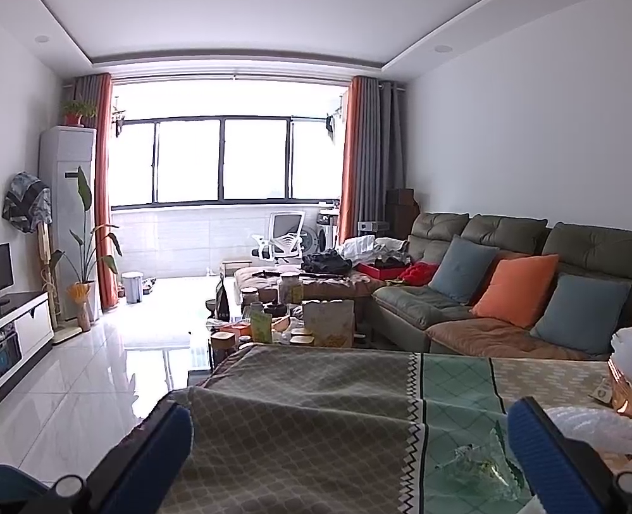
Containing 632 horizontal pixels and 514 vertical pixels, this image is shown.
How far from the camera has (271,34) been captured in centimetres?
289.8

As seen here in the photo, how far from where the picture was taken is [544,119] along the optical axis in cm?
205.4

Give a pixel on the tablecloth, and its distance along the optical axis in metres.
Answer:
(288, 471), 0.247 metres

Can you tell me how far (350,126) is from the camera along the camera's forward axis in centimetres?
381.1

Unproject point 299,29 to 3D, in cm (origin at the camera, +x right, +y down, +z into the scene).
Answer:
(-17.5, -186.9, 281.7)

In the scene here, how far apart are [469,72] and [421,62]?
61.6cm

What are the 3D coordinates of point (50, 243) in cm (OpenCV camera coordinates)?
(-216.7, -16.1, 264.8)

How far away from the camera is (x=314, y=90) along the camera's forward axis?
4.197 meters

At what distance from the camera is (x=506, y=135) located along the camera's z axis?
2.425 m

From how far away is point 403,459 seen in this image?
26.3 centimetres

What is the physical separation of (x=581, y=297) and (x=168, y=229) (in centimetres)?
448.8

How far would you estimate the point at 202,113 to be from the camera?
4732mm

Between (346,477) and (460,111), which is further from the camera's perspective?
(460,111)

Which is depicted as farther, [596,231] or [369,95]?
[369,95]

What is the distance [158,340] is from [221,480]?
2710 mm

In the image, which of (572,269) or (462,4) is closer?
(572,269)

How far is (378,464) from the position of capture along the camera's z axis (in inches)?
10.14

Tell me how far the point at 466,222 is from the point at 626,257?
1324 mm
